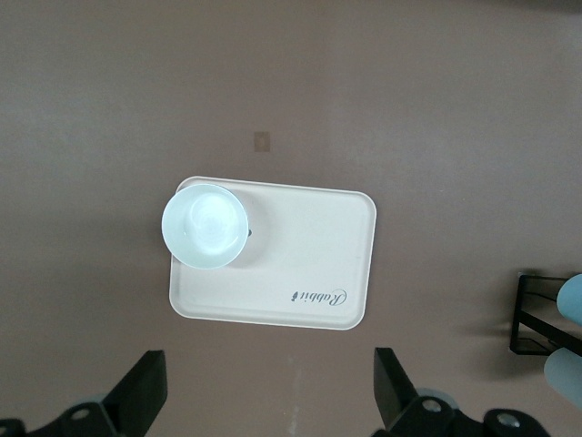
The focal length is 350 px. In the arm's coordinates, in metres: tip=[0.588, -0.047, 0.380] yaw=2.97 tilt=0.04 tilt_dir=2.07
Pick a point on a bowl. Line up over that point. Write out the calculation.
Bowl: at (205, 227)
Going straight down, the gripper lands at: (281, 232)
Offset right in the picture ≈ -0.112 m
Offset up in the picture ≈ 0.014 m
Picture right, in the arm's axes = (cos(yaw), sin(yaw)) = (cos(2.97), sin(2.97)) = (-0.985, 0.171)
Picture up, in the arm's axes = (-sin(yaw), cos(yaw)) = (-0.171, -0.985)
Move = offset right · picture right + offset up · picture up = -0.112 · (-0.985, 0.171) + 0.014 · (-0.171, -0.985) = (0.108, -0.033) m
Target = tip + move = (0.588, -0.047) + (0.108, -0.033) = (0.696, -0.080) m
Distance to move = √(0.108² + (-0.033)²) = 0.113 m
Lined up before the move (within 0.02 m)? 0.113 ≥ 0.02, so no
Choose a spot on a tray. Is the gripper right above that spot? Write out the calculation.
Tray: at (309, 273)
Going straight down, the gripper lands at: (281, 232)
Offset right in the picture ≈ 0.043 m
Offset up in the picture ≈ -0.066 m
Picture right, in the arm's axes = (cos(yaw), sin(yaw)) = (cos(2.97), sin(2.97)) = (-0.985, 0.171)
Picture up, in the arm's axes = (-sin(yaw), cos(yaw)) = (-0.171, -0.985)
Move = offset right · picture right + offset up · picture up = 0.043 · (-0.985, 0.171) + (-0.066) · (-0.171, -0.985) = (-0.031, 0.072) m
Target = tip + move = (0.588, -0.047) + (-0.031, 0.072) = (0.557, 0.025) m
Distance to move = √((-0.031)² + 0.072²) = 0.078 m
Lined up (within 0.02 m)? 0.078 ≥ 0.02, so no
